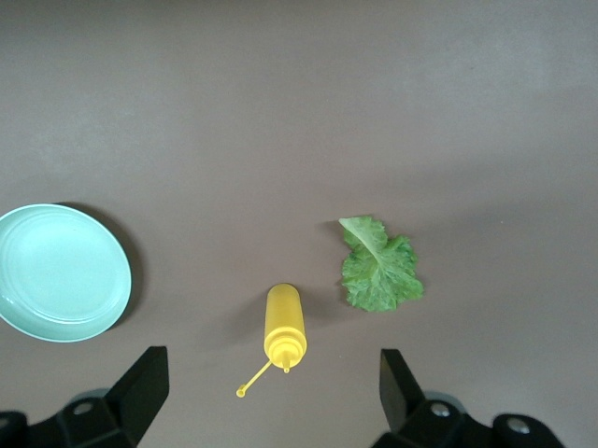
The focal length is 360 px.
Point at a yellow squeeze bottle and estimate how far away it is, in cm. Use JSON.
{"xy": [285, 327], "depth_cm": 40.3}
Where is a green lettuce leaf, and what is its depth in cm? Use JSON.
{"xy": [378, 271], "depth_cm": 51.6}
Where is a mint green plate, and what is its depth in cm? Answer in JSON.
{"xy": [62, 272], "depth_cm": 50.4}
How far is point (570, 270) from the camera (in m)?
0.55
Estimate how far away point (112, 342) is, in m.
0.54
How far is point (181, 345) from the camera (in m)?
0.54
